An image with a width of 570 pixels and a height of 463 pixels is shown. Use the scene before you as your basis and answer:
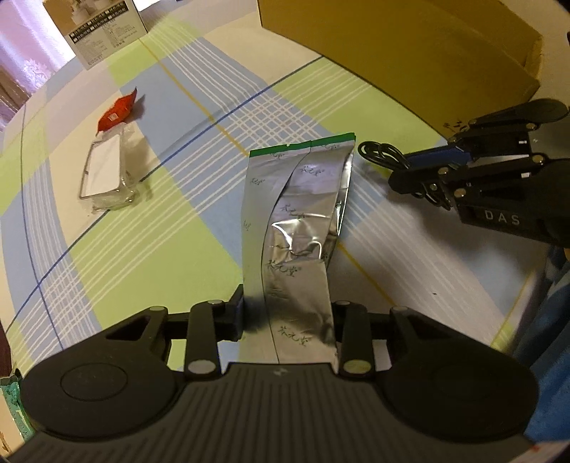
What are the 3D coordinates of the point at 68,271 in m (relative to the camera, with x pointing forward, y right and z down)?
(0.217, -0.228, 0.047)

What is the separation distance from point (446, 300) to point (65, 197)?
0.414 m

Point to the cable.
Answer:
(378,151)

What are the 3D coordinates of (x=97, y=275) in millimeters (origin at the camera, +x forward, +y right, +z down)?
(215, -180, 47)

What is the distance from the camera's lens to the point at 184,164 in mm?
243

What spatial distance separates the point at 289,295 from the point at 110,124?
291mm

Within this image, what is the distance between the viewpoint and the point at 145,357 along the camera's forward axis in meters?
0.059

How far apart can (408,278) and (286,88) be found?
0.744ft

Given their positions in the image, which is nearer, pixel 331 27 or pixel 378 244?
pixel 378 244

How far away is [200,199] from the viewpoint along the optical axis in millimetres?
231

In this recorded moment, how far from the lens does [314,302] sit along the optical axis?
104mm

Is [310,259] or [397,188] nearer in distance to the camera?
[310,259]

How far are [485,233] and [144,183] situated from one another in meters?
0.338

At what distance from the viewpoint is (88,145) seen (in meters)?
0.264

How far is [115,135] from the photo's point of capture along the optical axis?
0.216 meters

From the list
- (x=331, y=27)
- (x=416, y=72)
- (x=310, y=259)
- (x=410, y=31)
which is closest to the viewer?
(x=310, y=259)

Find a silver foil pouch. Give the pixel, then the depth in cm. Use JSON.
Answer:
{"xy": [303, 199], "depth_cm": 12.3}

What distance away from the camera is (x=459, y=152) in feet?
0.482

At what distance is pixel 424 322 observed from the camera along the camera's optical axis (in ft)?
0.265
